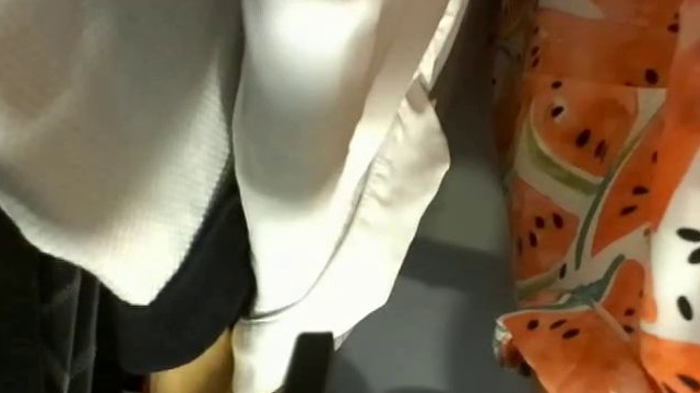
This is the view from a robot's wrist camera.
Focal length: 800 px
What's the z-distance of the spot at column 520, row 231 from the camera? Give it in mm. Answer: ~357 millimeters
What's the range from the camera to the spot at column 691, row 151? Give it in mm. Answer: ~189 millimeters
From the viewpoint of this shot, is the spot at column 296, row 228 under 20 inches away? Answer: Yes
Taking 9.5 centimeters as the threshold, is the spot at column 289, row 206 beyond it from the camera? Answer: Yes
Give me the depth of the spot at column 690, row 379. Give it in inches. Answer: ~7.7 inches
